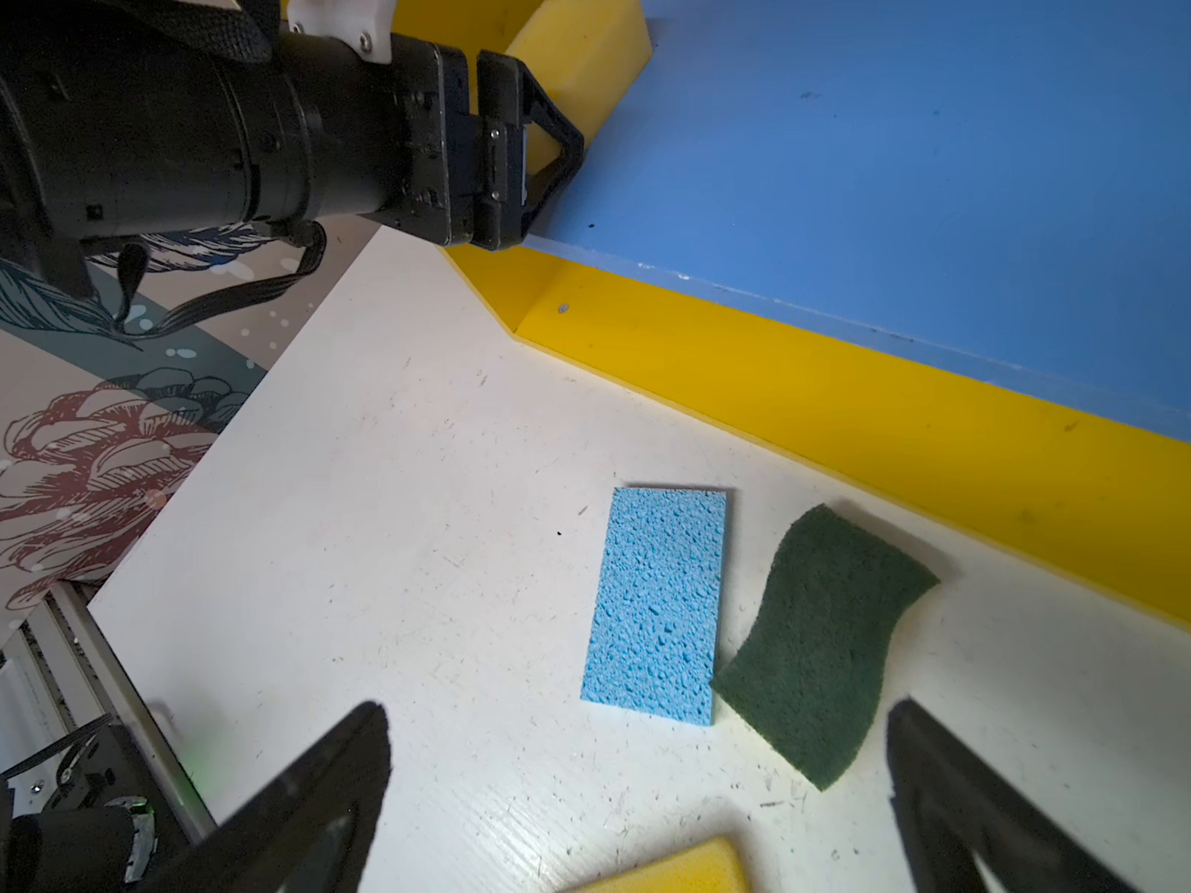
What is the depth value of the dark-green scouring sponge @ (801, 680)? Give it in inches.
9.6 in
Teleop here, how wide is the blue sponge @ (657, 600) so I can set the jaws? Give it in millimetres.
72 mm
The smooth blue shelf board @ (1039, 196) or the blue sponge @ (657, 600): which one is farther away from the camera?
the blue sponge
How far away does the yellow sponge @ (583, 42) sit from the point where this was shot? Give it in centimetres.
26.5 cm
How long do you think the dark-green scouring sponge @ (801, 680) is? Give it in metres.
0.109 m
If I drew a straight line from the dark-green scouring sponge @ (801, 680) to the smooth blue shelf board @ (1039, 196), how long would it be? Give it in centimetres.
21.0 cm
